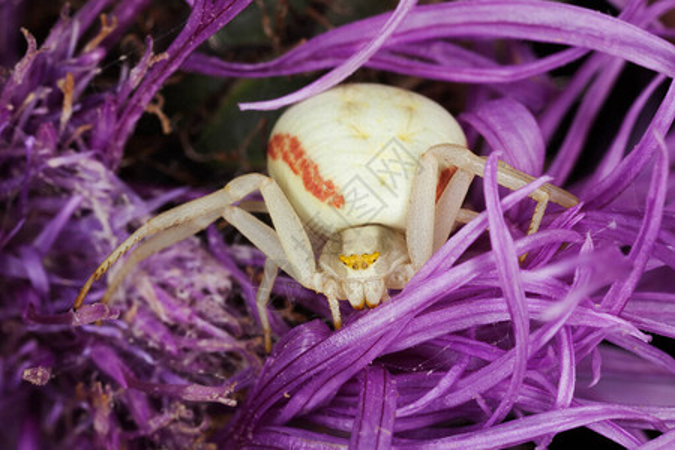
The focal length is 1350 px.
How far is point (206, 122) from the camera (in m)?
0.05
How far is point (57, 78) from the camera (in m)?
0.05
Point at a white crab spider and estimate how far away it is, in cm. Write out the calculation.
Position in the image: (345, 197)
Edges: (75, 300), (566, 192)
Span in pixels = √((566 − 75)² + (300 − 192)²) = 503 px
True span ≈ 1.6 cm
Depth = focal length × true span / span in pixels = 1350 × 1.6 / 503 = 4.3 cm
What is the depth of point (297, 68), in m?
0.05
